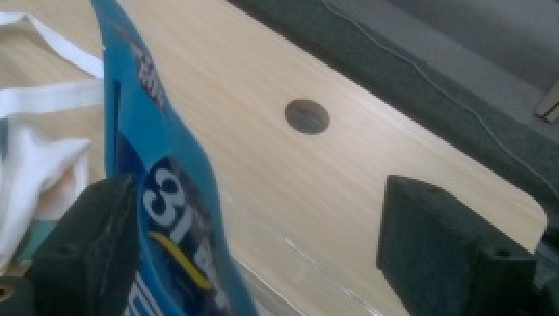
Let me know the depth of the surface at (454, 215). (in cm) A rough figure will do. around 9 cm
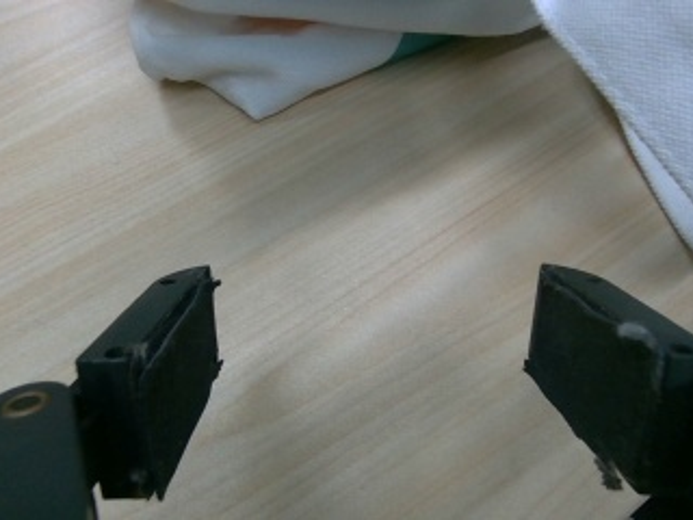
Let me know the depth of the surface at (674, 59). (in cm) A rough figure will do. around 9 cm
